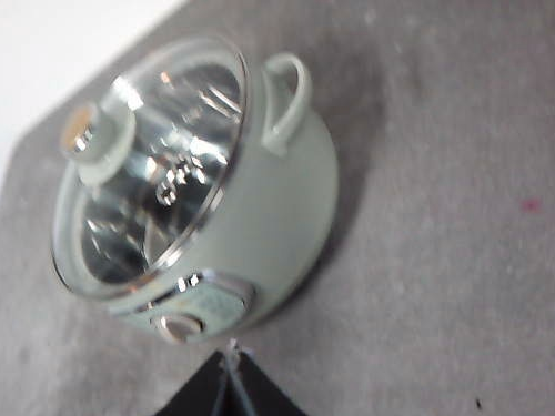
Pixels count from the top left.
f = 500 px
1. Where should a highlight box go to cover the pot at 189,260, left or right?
Left
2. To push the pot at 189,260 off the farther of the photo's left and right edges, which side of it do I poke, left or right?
Left
